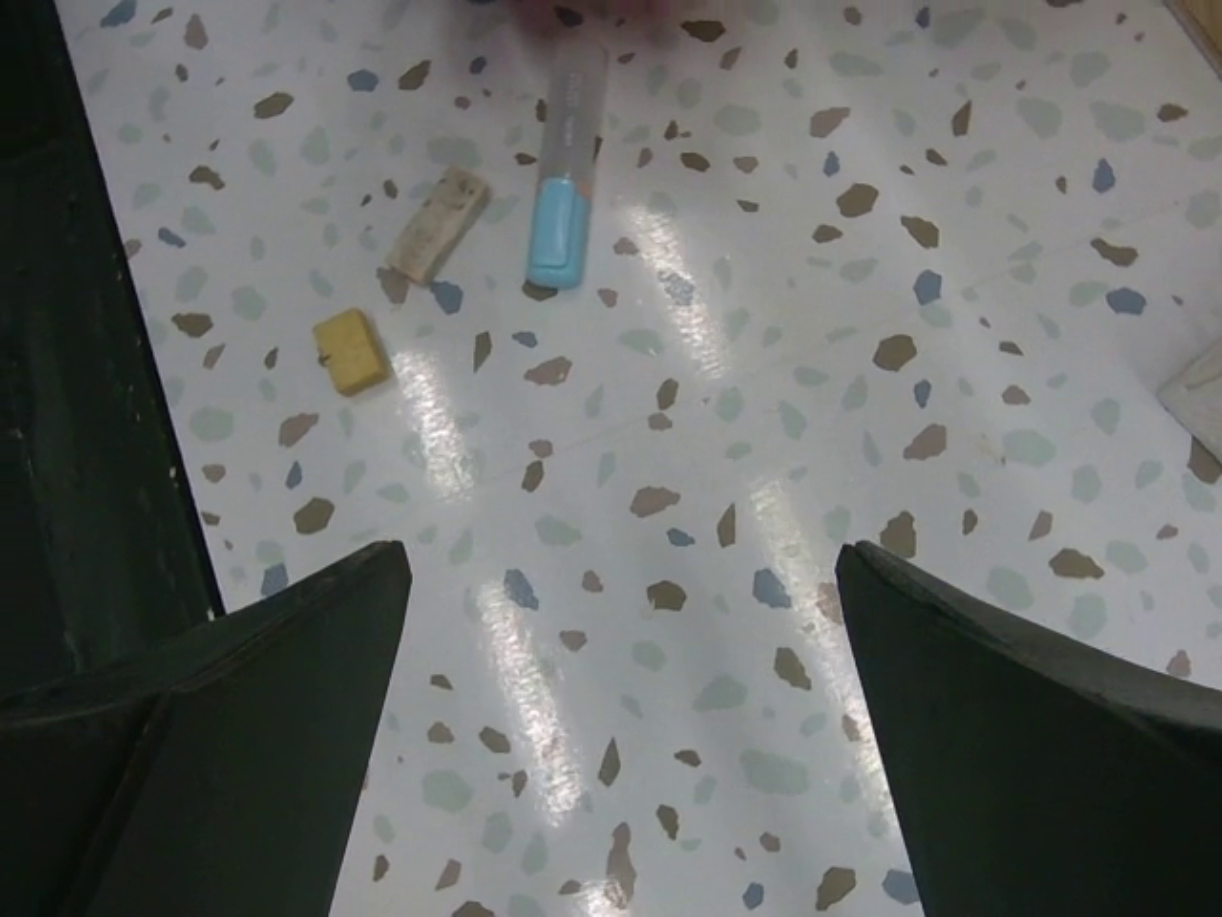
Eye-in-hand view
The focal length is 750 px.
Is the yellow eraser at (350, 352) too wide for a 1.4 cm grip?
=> yes
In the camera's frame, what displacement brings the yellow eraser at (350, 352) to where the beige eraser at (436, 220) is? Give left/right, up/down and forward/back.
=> right by 3.5 cm, up by 6.0 cm and forward by 0.8 cm
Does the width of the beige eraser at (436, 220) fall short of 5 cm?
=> yes
